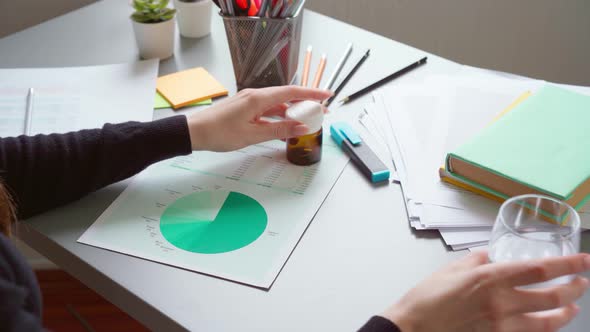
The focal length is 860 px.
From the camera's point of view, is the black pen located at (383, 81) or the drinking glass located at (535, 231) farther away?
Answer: The black pen.
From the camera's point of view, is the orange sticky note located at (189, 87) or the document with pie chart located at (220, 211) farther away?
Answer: The orange sticky note.
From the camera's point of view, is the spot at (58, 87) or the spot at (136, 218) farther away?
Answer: The spot at (58, 87).
